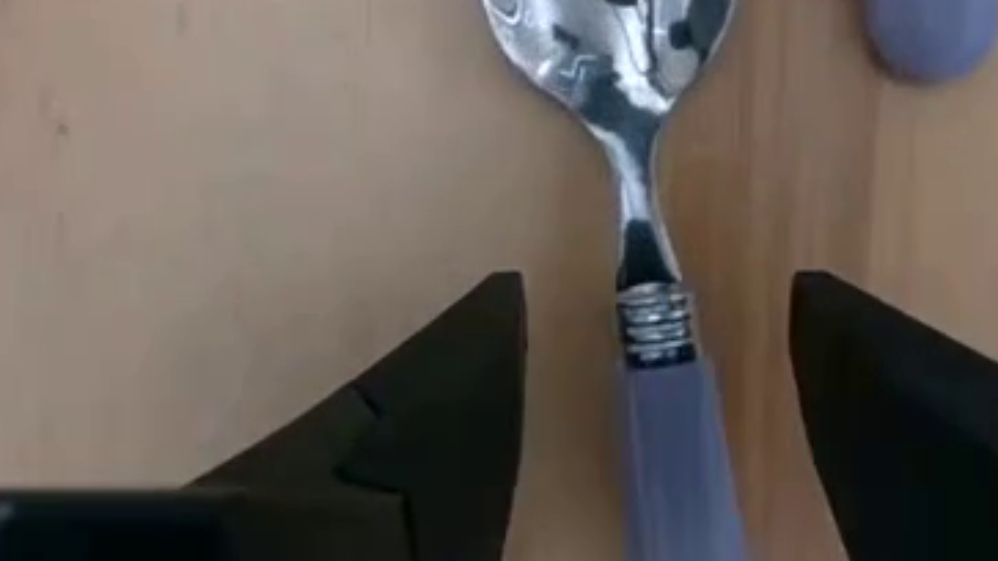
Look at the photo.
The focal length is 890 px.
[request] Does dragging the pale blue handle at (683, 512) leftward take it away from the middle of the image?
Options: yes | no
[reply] no
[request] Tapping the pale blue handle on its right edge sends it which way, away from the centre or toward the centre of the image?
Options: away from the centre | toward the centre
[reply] toward the centre
